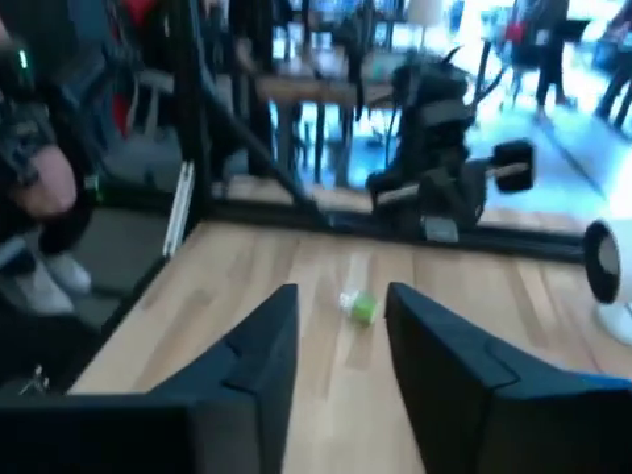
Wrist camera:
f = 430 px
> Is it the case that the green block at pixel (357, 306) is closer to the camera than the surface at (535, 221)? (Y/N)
Y
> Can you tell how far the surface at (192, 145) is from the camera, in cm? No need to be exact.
69
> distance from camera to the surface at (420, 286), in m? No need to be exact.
0.62
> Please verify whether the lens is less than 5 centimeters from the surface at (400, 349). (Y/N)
N
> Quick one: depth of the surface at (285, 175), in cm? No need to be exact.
70
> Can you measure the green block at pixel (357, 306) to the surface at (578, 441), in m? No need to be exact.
0.51
